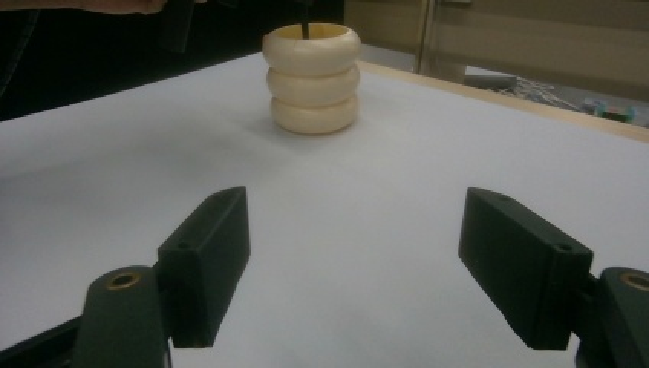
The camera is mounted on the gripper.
Quick check: width of the cream ribbed holder located at x=314, y=75 (centimetres)? Just the number.
9.6

What's the distance from my viewpoint to the cream ribbed holder located at x=314, y=75 (centimetres)? Just the number.
32.4

